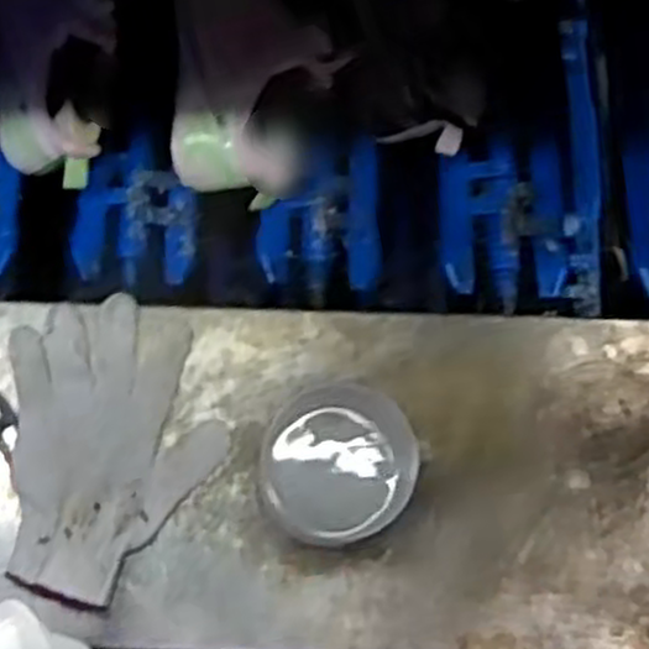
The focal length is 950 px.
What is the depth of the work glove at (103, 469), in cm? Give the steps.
Edge pixels: (107, 299), (107, 606)
Physical size ≈ 21.0 cm
Size in pixels = 606 - 299 = 307 px
Distance from the camera = focal length * physical size / size in pixels = 950 * 21.0 / 307 = 65.0 cm
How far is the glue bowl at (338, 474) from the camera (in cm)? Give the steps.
Edge pixels: (338, 383), (338, 547)
Physical size ≈ 10.7 cm
Size in pixels = 547 - 383 = 164 px
Distance from the camera = focal length * physical size / size in pixels = 950 * 10.7 / 164 = 62.0 cm
